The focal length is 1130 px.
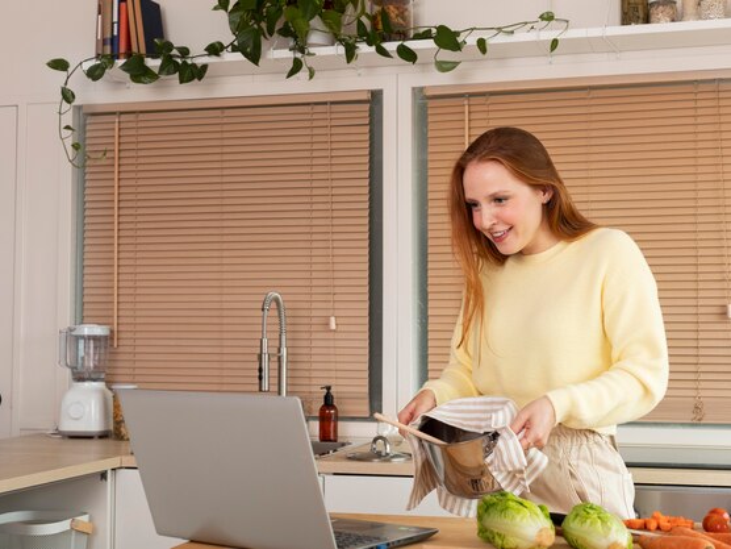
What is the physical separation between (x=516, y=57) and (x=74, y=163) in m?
1.52

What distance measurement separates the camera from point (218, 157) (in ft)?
12.3

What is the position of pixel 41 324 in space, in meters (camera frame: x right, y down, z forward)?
(-1.10, 0.17, 3.85)

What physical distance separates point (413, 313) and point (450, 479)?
6.07 ft

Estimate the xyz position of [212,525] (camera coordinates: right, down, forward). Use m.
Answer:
(-0.24, 0.39, 1.77)

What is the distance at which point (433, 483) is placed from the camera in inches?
71.3

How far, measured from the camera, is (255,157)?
372 centimetres

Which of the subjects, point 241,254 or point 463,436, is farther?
point 241,254

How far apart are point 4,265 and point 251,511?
2.49 m

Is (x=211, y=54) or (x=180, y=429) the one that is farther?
(x=211, y=54)

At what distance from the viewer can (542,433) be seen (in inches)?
68.4

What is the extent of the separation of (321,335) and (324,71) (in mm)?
851

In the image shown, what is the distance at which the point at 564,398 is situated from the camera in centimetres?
182

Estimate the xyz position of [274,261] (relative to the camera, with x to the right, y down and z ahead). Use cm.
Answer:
(-30, -4, 367)

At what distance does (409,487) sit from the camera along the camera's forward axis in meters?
2.97

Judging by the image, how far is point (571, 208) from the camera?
2.12 metres

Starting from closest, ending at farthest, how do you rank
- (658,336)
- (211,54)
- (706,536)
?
(706,536)
(658,336)
(211,54)

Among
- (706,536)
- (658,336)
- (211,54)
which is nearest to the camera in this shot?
(706,536)

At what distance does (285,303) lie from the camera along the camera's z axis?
3651 millimetres

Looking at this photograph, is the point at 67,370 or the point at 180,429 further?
the point at 67,370

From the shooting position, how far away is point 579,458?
6.58 ft

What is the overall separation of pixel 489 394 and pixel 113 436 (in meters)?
1.81

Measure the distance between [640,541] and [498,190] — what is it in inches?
27.5
